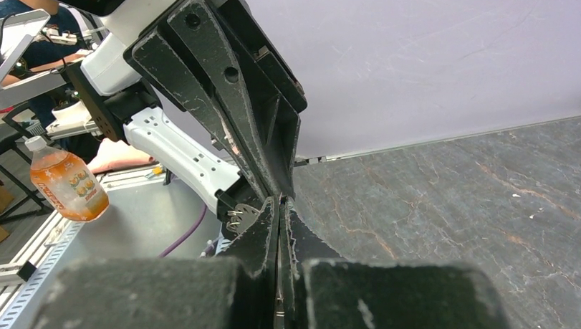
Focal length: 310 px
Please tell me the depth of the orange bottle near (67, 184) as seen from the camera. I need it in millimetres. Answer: It's about 612 millimetres away.
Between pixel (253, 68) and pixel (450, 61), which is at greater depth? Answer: Pixel (450, 61), I'd say.
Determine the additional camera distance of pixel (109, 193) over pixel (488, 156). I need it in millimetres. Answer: Depth difference is 159 millimetres.
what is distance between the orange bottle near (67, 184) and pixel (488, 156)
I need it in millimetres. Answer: About 832 millimetres, straight-line.
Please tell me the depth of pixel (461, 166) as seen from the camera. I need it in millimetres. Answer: Looks like 589 millimetres.
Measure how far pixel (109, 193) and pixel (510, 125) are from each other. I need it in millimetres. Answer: It's about 934 millimetres.
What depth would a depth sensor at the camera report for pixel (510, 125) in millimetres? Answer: 665 millimetres from the camera.
